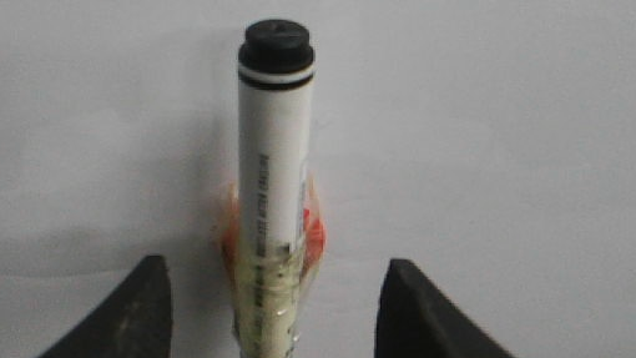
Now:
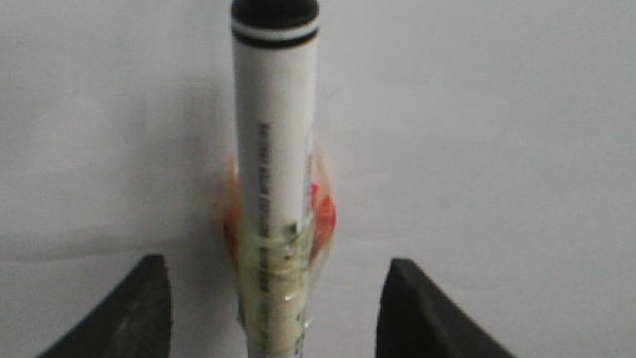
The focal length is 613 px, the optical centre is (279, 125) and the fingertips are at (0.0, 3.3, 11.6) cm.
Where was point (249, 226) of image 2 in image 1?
[247, 247]
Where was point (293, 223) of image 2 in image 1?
[287, 244]
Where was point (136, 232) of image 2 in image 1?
[139, 251]
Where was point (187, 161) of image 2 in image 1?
[188, 185]
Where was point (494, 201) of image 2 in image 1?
[476, 223]
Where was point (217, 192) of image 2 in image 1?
[217, 215]
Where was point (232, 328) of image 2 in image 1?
[225, 342]
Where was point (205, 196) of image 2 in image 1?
[204, 218]
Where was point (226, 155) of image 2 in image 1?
[226, 181]
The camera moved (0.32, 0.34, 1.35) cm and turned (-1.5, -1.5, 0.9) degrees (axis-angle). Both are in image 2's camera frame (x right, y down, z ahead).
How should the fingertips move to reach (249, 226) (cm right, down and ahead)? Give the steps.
Same point in image 1: (247, 247)
Lens distortion: small
With the camera's turn undone = (247, 247) rotated by (1.5, 1.5, -0.9) degrees = (265, 231)
Shift in x = 265 - 249 = 16 px
Pixels from centre = 265 - 279 = -14 px
Depth = (focal length * move right - pixels from centre * move ahead) / shift = (613 * 0.32 - (-14) * 1.35) / 16 = (196.16 - (-18.9)) / 16 = 215.06 / 16 = 13.4 cm
Right of the camera = (x - centre x) * depth / focal length = (249 - 279) * 13.4 / 613 = -0.7 cm
Down from the camera = (y - centre y) * depth / focal length = (226 - 125) * 13.4 / 613 = 2.2 cm
From the fingertips = (right, down, depth) - fingertips = (-0.7, 2.2, 13.4) - (0.0, 3.3, 11.6) = (-0.7, -1.1, 1.8) cm
Would the fingertips close on that exact spot? no
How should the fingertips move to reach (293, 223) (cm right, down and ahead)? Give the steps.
Same point in image 1: (287, 244)
Lens distortion: small
With the camera's turn undone = (287, 244) rotated by (1.5, 1.5, -0.9) degrees = (305, 227)
Shift in x = 305 - 293 = 12 px
Pixels from centre = 305 - 279 = 26 px
Depth = (focal length * move right - pixels from centre * move ahead) / shift = (613 * 0.32 - 26 * 1.35) / 12 = (196.16 - 35.1) / 12 = 161.06 / 12 = 13.4 cm
Right of the camera = (x - centre x) * depth / focal length = (293 - 279) * 13.4 / 613 = 0.3 cm
Down from the camera = (y - centre y) * depth / focal length = (223 - 125) * 13.4 / 613 = 2.1 cm
From the fingertips = (right, down, depth) - fingertips = (0.3, 2.1, 13.4) - (0.0, 3.3, 11.6) = (0.3, -1.2, 1.8) cm
Would the fingertips close on that exact spot? no
